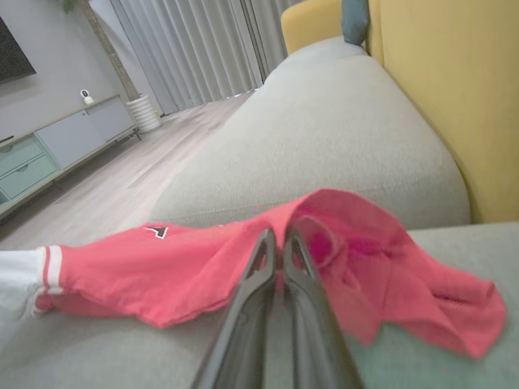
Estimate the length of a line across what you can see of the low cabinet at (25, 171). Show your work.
Physical size ≈ 38.9 cm
Endpoints: (8, 138), (36, 192)
Size in the image = sqrt((36 - 8)^2 + (192 - 138)^2) = 61 px
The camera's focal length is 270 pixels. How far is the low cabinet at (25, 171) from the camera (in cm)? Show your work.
Depth = focal length * physical size / size in the image = 270 * 38.9 / 61 = 172.2 cm
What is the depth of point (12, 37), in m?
1.99
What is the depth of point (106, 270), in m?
0.23
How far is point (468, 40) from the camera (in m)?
0.34
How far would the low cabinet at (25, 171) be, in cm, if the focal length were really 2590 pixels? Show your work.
Depth = focal length * physical size / size in the image = 2590 * 38.9 / 61 = 1651.7 cm
